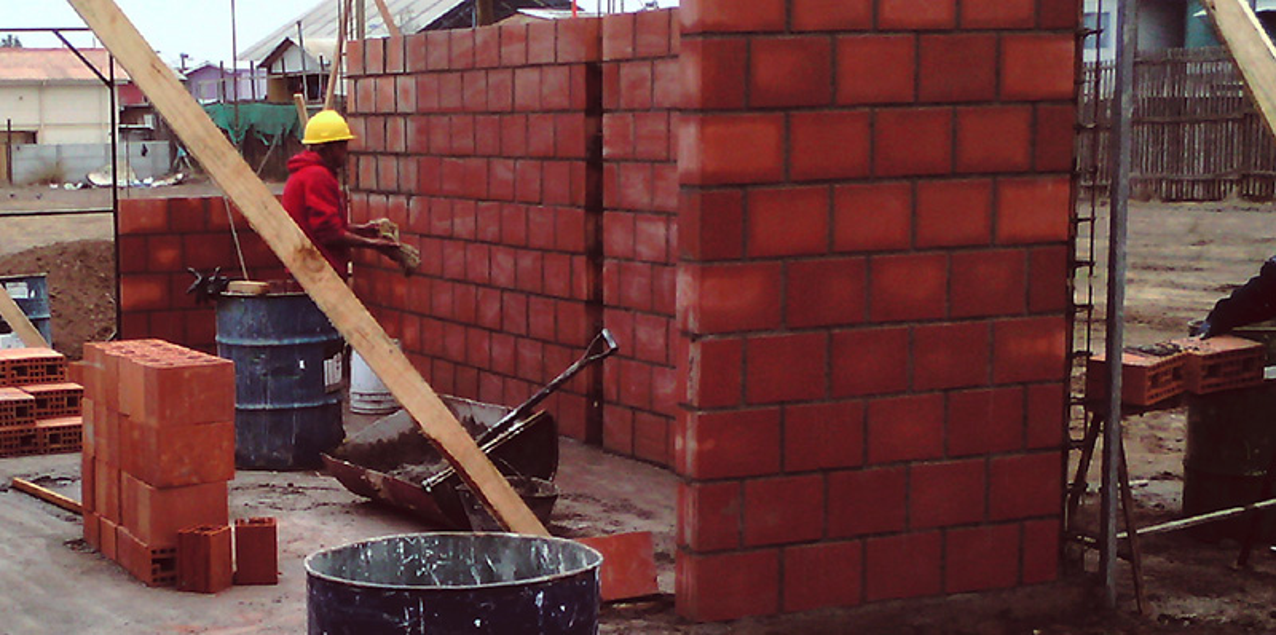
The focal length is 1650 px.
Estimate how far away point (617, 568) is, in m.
5.629
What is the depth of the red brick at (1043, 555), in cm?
565.6
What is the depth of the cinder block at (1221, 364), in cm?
636.3
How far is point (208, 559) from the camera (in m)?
5.883
